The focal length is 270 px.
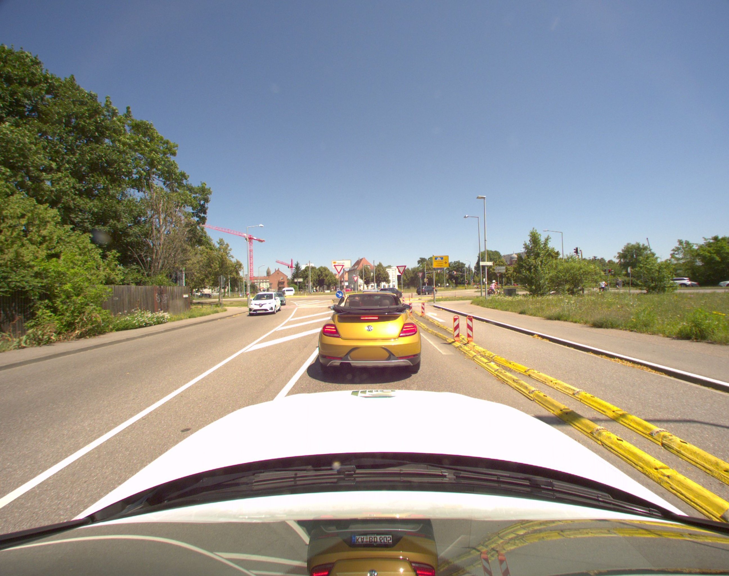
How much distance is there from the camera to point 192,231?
2307 cm

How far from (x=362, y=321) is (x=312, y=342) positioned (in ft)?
12.0

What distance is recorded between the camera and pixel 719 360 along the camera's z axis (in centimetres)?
483

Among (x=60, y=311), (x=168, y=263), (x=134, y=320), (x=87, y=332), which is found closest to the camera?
(x=60, y=311)

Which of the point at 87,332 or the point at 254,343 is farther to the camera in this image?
the point at 87,332

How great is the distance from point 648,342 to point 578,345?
1.40 m

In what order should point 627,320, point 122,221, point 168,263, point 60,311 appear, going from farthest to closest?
1. point 168,263
2. point 122,221
3. point 60,311
4. point 627,320

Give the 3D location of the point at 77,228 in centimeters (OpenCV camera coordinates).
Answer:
(-1627, -320, 1519)

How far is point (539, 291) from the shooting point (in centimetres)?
2417

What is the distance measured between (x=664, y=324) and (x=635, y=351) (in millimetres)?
2884

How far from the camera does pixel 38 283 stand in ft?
30.3

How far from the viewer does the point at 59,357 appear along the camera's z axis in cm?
751

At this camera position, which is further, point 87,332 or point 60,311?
point 87,332

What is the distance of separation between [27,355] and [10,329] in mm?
2451

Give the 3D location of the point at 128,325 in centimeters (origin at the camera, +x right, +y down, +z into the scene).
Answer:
(-1077, 171, 1217)

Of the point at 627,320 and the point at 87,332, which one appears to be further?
the point at 87,332

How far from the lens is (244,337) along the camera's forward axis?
9.12 metres

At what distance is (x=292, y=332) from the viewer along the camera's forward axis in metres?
10.0

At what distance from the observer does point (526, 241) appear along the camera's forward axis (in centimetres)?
2360

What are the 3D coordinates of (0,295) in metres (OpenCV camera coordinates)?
(-11.27, 0.28, 8.34)

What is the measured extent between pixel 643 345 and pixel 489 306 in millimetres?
10877

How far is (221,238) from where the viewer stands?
36.8m

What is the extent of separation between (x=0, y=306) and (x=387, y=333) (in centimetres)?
1223
